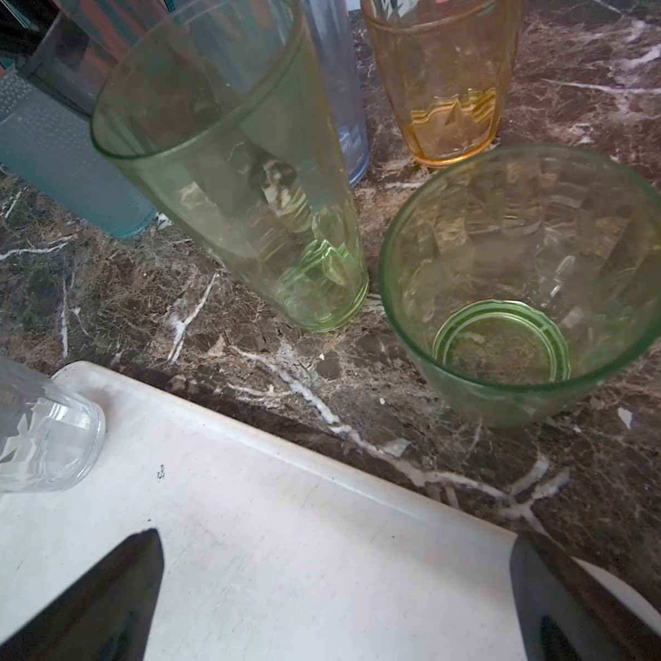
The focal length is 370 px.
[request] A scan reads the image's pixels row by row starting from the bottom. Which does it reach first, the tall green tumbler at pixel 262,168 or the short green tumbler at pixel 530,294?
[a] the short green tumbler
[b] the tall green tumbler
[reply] a
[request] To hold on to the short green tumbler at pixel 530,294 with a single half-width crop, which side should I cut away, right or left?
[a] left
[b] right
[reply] a
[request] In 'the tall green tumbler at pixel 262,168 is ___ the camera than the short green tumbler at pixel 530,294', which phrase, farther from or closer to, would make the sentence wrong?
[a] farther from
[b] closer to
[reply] a
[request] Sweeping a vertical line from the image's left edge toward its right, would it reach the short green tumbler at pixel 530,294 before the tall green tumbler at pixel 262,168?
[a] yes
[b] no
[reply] b
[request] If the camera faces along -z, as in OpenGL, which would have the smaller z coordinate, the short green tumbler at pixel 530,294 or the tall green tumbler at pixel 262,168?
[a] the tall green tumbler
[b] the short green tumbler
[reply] b
